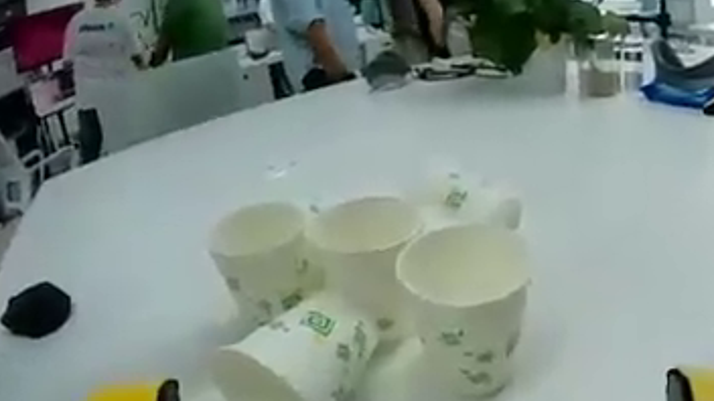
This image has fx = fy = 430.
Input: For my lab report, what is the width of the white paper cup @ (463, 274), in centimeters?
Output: 5.4 cm
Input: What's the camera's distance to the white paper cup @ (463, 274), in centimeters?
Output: 23.0 cm
